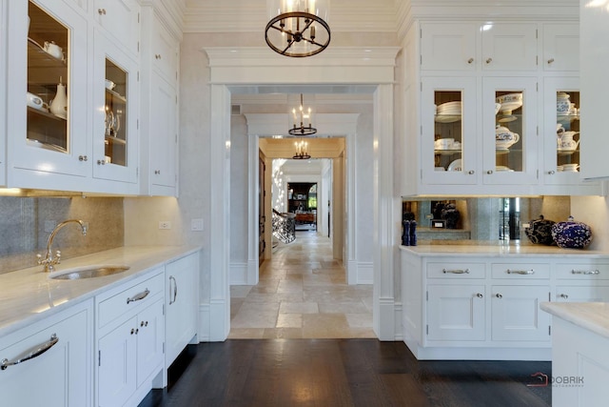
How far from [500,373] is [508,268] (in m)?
0.84

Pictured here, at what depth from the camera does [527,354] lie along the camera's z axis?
2.79m

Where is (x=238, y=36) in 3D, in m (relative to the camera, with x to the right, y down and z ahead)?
(-0.67, -1.68, 3.25)

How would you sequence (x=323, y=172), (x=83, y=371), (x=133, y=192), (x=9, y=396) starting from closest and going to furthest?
1. (x=9, y=396)
2. (x=83, y=371)
3. (x=133, y=192)
4. (x=323, y=172)

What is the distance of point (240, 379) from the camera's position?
2.48 metres

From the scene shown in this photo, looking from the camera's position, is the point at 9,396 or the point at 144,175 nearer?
the point at 9,396

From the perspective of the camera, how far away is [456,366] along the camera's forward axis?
106 inches

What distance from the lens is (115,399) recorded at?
1703 millimetres

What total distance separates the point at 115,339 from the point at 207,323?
1531 mm

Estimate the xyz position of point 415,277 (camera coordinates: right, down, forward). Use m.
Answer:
(0.99, 0.66, 2.87)

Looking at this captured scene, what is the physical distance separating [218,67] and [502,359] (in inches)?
148

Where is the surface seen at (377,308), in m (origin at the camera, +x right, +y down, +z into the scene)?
(0.74, 1.07, 3.27)

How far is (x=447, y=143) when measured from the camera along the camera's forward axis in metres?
2.91

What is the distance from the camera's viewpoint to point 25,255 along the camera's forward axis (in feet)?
6.36

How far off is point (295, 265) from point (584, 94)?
21.1 ft

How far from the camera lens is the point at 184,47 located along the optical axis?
10.7 feet

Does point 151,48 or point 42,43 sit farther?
point 151,48

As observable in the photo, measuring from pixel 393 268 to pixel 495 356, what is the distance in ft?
3.64

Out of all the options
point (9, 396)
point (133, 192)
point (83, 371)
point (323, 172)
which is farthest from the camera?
point (323, 172)

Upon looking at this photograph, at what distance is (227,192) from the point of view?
3289 mm

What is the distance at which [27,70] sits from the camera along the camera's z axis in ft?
4.84

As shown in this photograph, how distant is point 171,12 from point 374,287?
10.7 ft

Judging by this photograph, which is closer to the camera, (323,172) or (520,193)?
(520,193)
